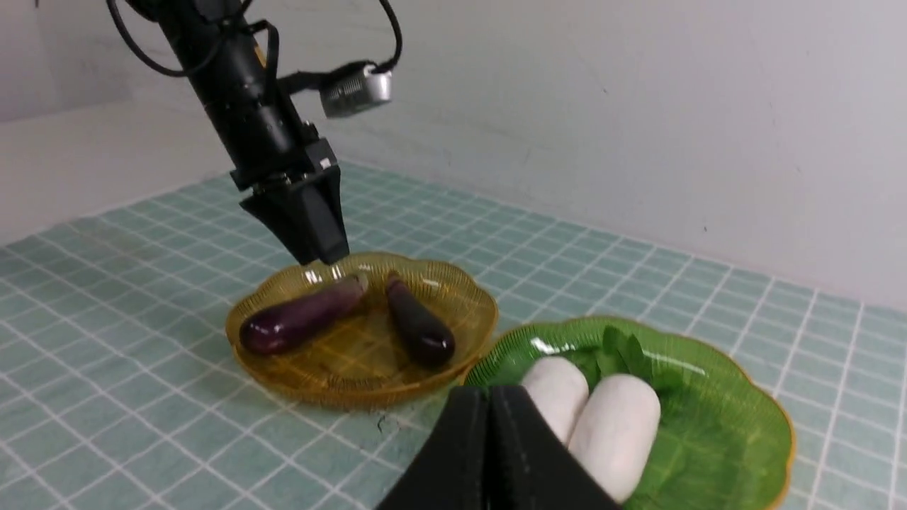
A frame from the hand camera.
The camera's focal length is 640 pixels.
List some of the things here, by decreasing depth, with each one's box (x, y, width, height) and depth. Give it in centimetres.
- brown plate: [225, 253, 273, 156]; 63.6 cm
- purple eggplant: [385, 272, 71, 96]; 59.5 cm
- green plate: [463, 317, 333, 193]; 53.6 cm
- white radish: [521, 356, 68, 90]; 50.9 cm
- white radish: [568, 374, 93, 130]; 46.6 cm

